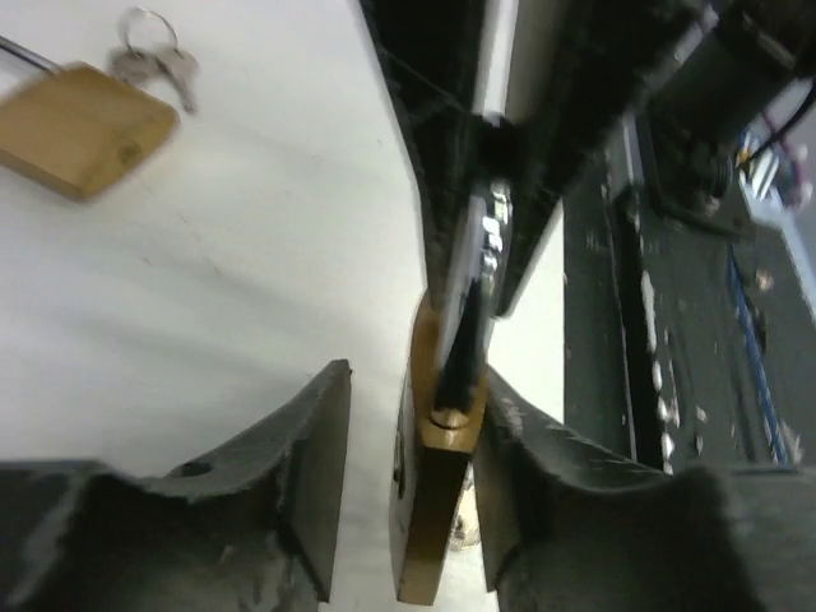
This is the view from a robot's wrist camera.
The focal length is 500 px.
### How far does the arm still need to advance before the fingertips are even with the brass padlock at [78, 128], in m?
0.09m

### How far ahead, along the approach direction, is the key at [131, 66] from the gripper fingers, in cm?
15cm

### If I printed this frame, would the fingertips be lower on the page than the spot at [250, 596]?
no

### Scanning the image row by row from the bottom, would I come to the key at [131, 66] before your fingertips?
no

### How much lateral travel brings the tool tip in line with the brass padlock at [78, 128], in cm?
12cm to the left

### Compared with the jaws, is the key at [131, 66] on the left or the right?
left

